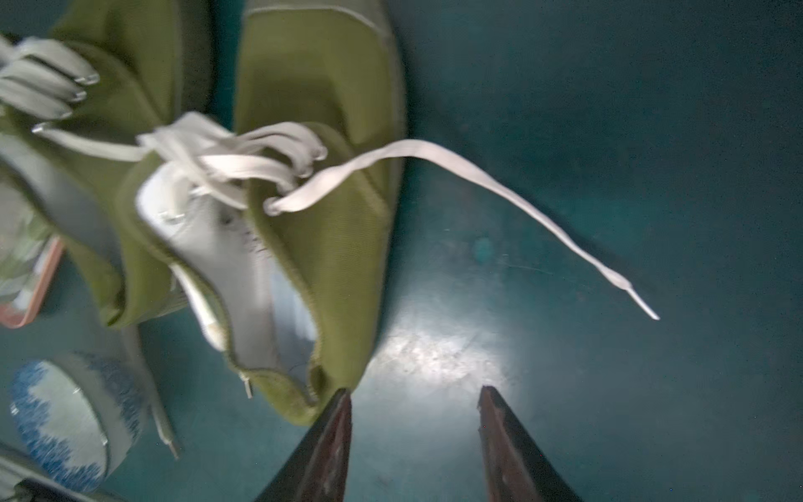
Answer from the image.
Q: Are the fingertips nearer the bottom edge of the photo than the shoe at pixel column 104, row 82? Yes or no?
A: yes
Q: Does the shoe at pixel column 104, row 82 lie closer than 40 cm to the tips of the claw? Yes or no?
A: yes
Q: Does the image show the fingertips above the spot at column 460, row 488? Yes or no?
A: yes
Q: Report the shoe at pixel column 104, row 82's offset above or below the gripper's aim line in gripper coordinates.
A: up: 9.5 cm
